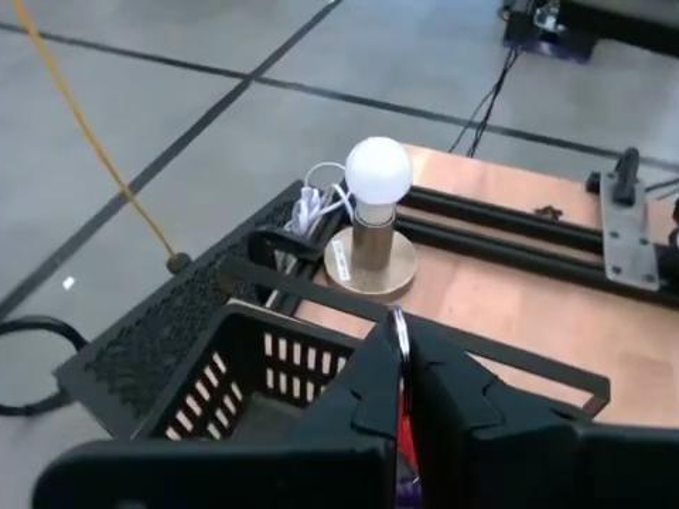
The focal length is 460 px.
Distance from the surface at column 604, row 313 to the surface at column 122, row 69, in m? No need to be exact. approx. 2.81 meters
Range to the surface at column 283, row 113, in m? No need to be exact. approx. 2.28 meters
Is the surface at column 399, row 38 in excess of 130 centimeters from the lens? yep
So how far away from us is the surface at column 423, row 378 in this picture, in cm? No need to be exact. approx. 8 centimeters
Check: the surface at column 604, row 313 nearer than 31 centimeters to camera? nope
